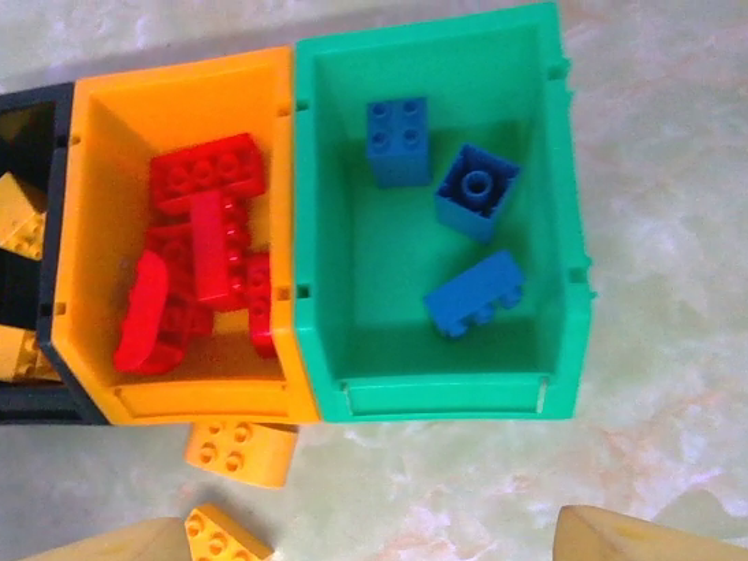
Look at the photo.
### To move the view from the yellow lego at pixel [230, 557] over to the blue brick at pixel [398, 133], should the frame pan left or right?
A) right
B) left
A) right

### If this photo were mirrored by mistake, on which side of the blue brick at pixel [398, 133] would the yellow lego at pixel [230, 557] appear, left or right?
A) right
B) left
A) right

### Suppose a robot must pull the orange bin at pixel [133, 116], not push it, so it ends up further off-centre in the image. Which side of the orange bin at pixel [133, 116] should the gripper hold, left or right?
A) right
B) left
B) left

